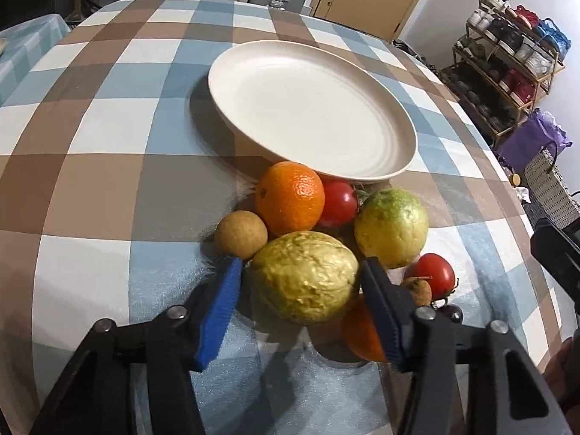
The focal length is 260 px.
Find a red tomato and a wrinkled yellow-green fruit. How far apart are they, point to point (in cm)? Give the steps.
Red tomato: at (340, 211), depth ~ 15.3 cm
Wrinkled yellow-green fruit: at (304, 272), depth ~ 10.5 cm
Difference in the image plane ~ 3.1 cm
Depth difference = 15.3 - 10.5 = 4.8 cm
Straight-line distance = sqrt(difference in the image plane**2 + depth difference**2) = sqrt(3.1**2 + 4.8**2) = 5.7 cm
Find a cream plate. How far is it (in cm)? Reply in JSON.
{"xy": [299, 100], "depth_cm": 24.0}
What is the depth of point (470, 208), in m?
0.25
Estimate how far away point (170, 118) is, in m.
0.18
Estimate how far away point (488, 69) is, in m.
1.17
